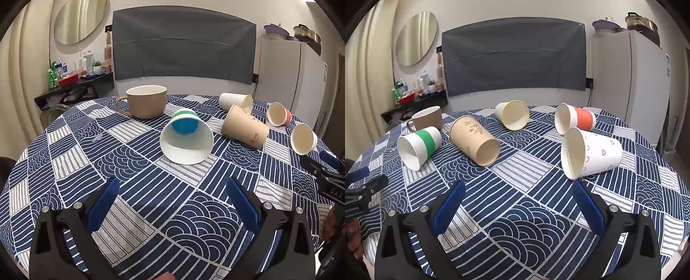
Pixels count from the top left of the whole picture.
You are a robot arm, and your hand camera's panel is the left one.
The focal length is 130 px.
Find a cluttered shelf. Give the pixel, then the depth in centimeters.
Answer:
(75, 84), 65.1 centimeters

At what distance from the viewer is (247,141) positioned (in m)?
0.222

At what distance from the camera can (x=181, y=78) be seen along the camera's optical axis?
935 mm

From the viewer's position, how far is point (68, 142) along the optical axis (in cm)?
23.1

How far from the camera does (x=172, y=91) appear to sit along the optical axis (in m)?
0.997

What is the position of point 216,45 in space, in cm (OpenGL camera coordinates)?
(34.0, 72.0, -78.0)

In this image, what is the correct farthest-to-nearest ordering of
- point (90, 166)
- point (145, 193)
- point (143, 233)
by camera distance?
point (90, 166) > point (145, 193) > point (143, 233)

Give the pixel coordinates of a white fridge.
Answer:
(290, 71)

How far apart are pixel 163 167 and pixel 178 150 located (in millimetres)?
40

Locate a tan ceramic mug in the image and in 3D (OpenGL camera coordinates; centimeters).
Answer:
(144,104), at (-5.9, 7.7, -27.6)

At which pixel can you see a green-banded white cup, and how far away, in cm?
(186, 140), 23.9 cm

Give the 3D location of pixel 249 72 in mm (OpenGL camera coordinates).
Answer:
(674, 589, -905)

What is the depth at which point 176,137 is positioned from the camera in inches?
9.43

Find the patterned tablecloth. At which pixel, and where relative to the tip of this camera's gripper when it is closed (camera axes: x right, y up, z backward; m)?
(163,202), offset (-0.010, -0.039, -0.013)

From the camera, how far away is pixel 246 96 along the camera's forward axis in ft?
0.987

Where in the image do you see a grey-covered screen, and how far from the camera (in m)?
(183,53), 0.822 m

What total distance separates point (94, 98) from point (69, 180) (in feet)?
2.420

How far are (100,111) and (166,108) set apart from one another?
0.208 m

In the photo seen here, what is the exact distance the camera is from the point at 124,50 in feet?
2.552

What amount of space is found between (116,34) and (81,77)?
41.8 cm

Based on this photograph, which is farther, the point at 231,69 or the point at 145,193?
the point at 231,69

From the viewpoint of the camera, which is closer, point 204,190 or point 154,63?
point 204,190

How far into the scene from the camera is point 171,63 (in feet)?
2.834
